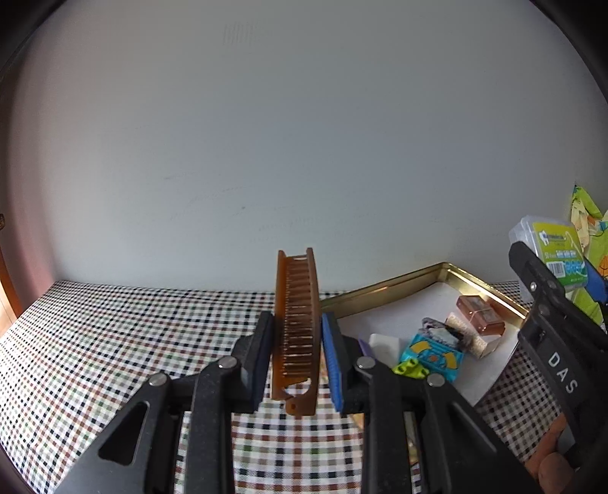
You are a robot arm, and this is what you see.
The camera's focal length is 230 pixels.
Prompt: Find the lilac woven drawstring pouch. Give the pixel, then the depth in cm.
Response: no lilac woven drawstring pouch in this image

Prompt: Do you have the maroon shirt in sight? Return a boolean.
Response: false

